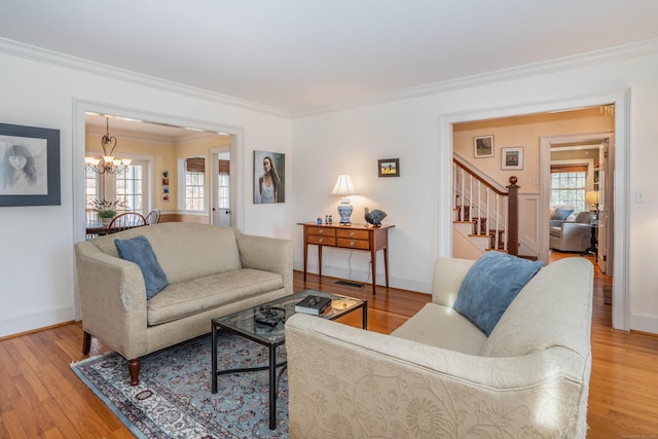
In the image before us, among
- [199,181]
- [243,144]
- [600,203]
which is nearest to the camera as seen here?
[243,144]

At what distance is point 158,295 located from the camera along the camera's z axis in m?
2.46

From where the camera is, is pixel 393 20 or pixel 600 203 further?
pixel 600 203

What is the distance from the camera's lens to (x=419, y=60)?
3275 millimetres

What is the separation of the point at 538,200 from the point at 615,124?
2.96m

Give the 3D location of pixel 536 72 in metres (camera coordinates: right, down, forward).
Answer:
(1.97, -1.40, 3.42)

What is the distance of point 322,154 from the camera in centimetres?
508

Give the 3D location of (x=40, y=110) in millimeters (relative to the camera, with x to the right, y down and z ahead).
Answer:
(-2475, -935, 3088)

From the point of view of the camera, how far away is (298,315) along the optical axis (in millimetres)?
1281

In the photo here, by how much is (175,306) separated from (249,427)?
3.14 feet

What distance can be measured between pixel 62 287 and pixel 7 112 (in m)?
1.54

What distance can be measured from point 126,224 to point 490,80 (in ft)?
17.2

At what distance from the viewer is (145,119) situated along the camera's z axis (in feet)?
12.3

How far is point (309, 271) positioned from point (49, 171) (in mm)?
3279

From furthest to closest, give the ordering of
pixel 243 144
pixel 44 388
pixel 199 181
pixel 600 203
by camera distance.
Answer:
pixel 199 181 → pixel 600 203 → pixel 243 144 → pixel 44 388

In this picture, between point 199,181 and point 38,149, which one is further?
point 199,181

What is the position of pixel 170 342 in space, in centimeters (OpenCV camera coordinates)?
(-105, 81, 237)

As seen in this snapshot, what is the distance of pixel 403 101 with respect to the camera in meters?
4.29

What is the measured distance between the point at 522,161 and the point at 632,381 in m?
4.49

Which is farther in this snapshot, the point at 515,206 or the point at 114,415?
the point at 515,206

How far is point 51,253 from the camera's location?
320 cm

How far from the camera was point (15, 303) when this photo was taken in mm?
3031

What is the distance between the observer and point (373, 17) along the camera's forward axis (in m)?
2.50
